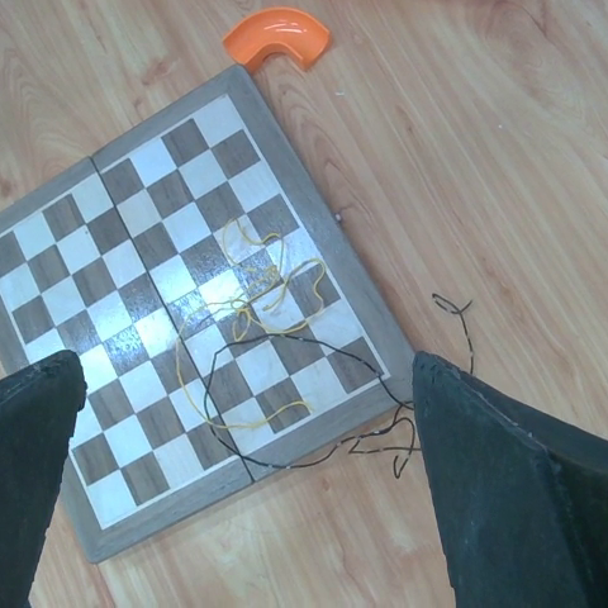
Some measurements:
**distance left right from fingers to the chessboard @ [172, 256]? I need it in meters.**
0.064 m to the left

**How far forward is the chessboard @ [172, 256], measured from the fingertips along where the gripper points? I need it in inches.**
8.4 in

